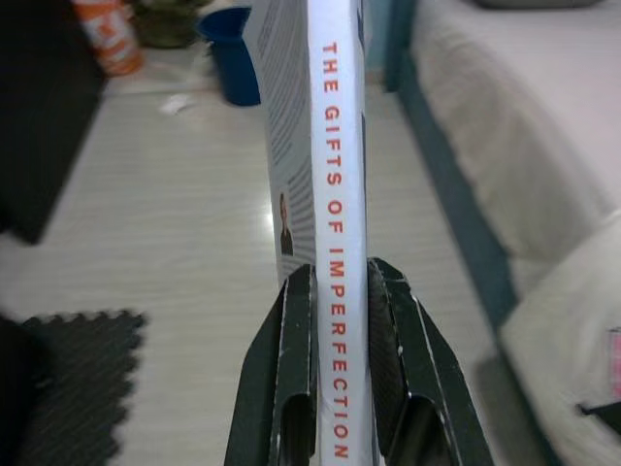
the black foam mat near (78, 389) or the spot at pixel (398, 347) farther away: the black foam mat near (78, 389)
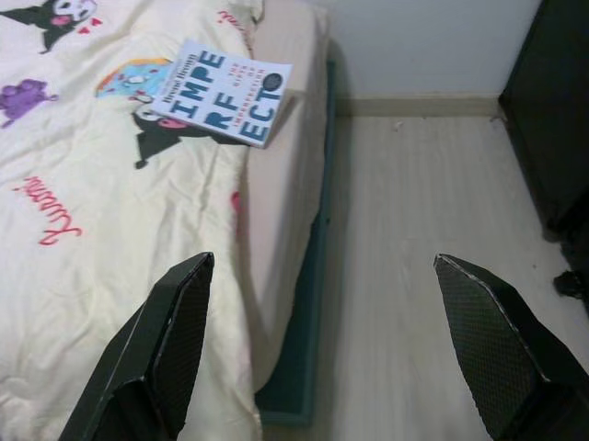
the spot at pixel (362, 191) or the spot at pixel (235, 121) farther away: the spot at pixel (362, 191)
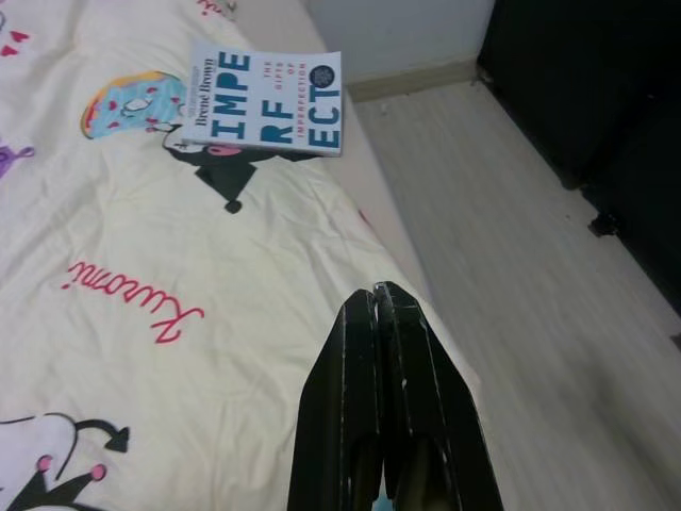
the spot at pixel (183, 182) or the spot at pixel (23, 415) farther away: the spot at pixel (183, 182)
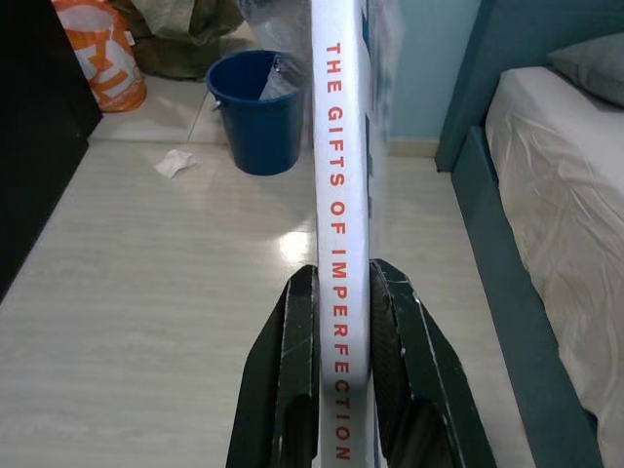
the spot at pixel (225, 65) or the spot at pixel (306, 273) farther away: the spot at pixel (225, 65)
